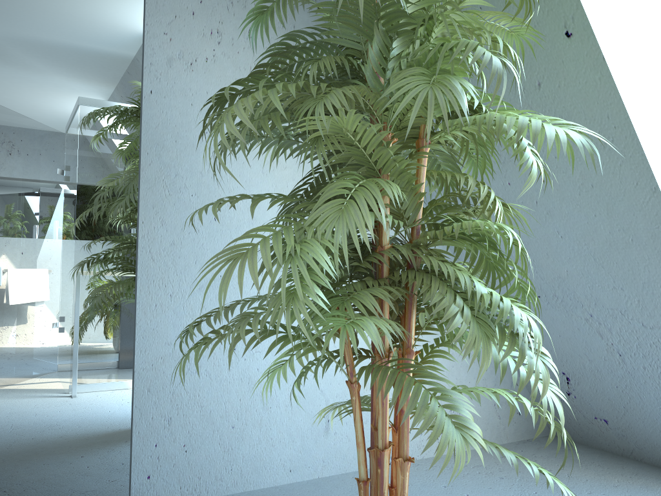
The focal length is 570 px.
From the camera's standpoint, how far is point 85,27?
2.05 metres

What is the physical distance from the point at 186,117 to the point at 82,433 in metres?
1.21

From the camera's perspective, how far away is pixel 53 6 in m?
2.00

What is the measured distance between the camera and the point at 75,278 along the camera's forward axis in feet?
6.59

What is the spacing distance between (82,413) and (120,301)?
0.40 m

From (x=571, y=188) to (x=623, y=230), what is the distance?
227 mm

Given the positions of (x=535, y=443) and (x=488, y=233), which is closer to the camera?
(x=488, y=233)

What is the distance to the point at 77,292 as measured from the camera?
6.60 ft

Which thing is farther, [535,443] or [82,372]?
[535,443]

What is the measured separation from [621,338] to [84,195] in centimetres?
216

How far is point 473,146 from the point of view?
5.15ft

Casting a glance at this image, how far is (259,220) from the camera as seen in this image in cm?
234

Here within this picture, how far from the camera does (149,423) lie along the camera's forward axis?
6.90 ft

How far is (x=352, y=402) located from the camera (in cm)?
135

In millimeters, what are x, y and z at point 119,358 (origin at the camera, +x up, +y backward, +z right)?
(-401, -2076, -764)

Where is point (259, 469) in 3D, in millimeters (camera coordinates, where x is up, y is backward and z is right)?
(-894, -2308, -288)

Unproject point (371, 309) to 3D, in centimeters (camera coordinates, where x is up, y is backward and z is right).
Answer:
(-12, -111, 8)

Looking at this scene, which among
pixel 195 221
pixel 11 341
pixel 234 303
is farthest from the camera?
pixel 195 221

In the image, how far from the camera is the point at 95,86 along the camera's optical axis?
2.06 metres

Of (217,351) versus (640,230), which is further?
(217,351)

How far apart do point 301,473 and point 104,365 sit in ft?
3.06

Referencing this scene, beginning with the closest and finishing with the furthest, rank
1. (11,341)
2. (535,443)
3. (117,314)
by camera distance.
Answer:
(11,341) < (117,314) < (535,443)

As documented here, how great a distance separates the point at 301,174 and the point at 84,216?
34.5 inches
